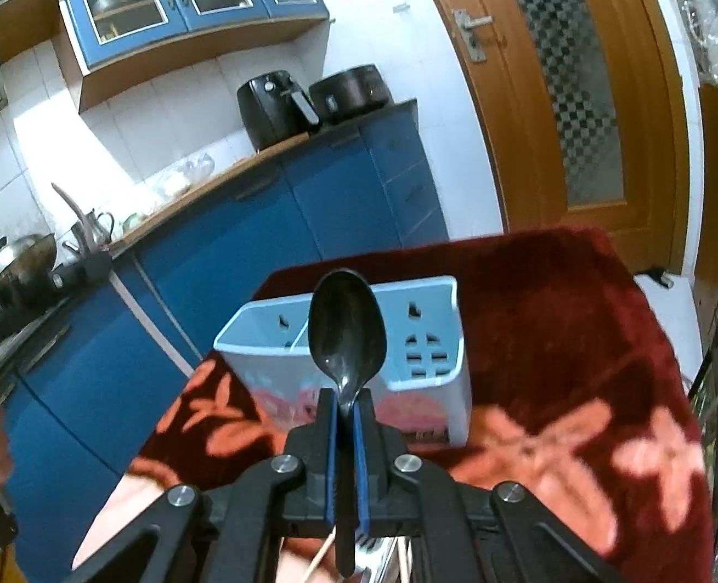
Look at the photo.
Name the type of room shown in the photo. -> A kitchen
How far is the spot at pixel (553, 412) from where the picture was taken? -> 23 cm
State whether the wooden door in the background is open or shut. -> Shut
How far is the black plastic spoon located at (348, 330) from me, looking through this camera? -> 11 cm
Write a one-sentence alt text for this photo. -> A gripper holds a dark spoon upright in front of a light blue plastic container on a dark red floral cloth in a kitchen with blue cabinets.
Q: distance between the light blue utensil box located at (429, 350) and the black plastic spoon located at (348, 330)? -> 16 cm
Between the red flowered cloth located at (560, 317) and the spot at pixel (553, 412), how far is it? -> 10 cm
